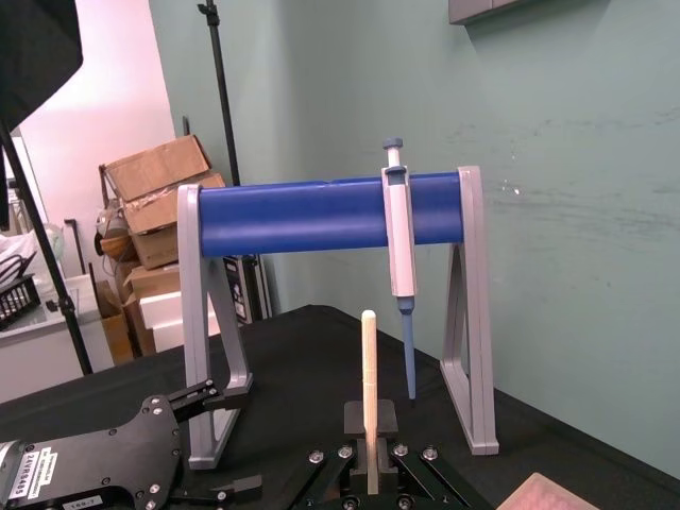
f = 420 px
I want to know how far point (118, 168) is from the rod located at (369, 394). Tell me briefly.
About 168.5 centimeters apart.
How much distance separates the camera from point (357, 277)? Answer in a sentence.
It's 121.3 centimeters away.
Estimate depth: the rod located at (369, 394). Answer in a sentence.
The depth is 15.4 centimeters.
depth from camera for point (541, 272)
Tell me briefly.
72.8 centimeters from the camera.
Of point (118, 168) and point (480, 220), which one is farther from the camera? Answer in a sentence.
Point (118, 168) is further.
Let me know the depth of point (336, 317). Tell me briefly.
75.9 centimeters, roughly.
